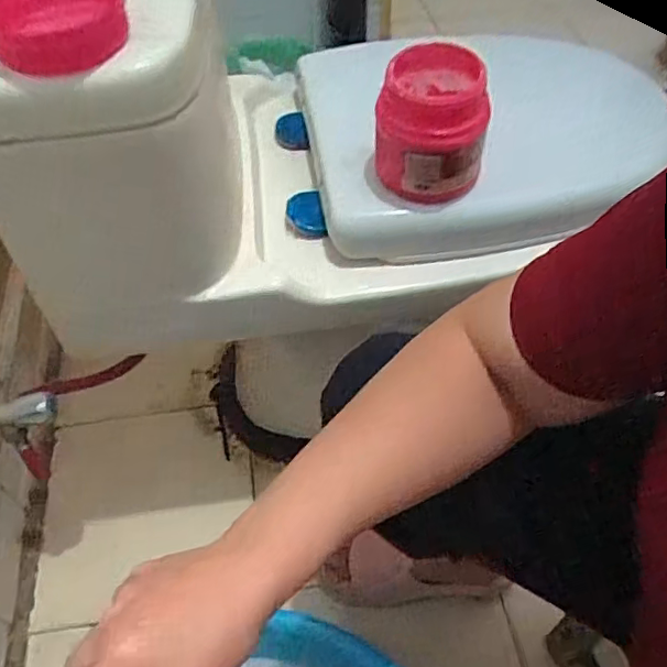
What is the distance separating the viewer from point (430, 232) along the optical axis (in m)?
0.62

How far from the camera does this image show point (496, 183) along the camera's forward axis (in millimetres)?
598

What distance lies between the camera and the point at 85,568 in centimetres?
87.2

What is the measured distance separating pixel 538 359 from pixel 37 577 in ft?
2.57

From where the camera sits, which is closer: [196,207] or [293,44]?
[196,207]

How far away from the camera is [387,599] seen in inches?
31.55

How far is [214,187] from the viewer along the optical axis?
1.758 ft

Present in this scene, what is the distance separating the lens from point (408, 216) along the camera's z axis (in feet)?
2.00

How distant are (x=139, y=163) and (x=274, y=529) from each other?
0.29 m

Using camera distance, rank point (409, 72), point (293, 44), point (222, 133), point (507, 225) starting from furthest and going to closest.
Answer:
1. point (293, 44)
2. point (222, 133)
3. point (507, 225)
4. point (409, 72)

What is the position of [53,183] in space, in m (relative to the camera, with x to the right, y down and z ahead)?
(-0.207, -0.111, 0.470)

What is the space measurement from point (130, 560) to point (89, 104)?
26.17 inches

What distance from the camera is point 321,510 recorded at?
35.4 centimetres

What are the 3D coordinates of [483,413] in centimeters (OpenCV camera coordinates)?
(8.9, 4.8, 37.9)

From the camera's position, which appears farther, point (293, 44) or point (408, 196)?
point (293, 44)

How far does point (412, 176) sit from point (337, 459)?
31.3 centimetres

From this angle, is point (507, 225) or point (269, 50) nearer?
point (507, 225)

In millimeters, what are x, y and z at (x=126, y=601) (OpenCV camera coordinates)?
(-111, 143, 341)

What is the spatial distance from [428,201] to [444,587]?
0.49 metres

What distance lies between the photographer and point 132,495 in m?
0.91

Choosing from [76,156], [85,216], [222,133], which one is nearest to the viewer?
[76,156]

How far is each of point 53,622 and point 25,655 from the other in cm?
4.6

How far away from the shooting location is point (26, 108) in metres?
0.42
